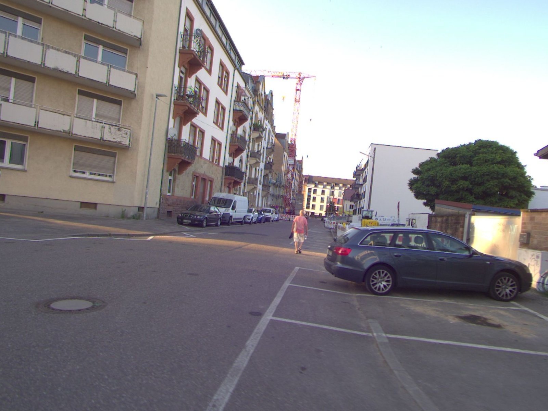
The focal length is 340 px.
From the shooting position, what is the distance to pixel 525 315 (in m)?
6.05

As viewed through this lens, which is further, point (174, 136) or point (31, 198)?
point (174, 136)

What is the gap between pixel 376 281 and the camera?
705 cm

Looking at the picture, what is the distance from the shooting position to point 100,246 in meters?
9.77

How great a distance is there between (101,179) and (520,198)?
23730 mm

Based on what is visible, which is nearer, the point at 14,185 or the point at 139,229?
the point at 139,229

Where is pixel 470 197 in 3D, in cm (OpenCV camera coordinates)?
(1157, -44, 1919)

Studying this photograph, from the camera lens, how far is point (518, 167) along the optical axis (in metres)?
19.1

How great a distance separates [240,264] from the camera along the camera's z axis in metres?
9.06

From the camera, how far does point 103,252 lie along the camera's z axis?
28.9ft

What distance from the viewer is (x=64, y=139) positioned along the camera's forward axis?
59.8 ft

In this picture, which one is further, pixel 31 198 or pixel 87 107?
pixel 87 107

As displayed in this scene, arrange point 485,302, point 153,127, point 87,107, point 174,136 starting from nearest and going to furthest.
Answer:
1. point 485,302
2. point 87,107
3. point 153,127
4. point 174,136

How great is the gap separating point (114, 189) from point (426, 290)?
17476mm

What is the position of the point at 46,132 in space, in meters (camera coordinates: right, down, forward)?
(-11.09, -3.42, 17.44)

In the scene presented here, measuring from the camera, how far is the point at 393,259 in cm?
702

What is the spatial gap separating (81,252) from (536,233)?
1265cm

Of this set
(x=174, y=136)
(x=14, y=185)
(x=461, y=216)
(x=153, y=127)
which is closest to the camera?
(x=461, y=216)

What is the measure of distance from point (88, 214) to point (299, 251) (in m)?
12.5

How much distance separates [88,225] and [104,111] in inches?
301

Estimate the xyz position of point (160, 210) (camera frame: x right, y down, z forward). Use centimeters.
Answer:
(-753, 31, 2322)

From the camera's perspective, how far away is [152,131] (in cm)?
2134

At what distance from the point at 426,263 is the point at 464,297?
1333 mm
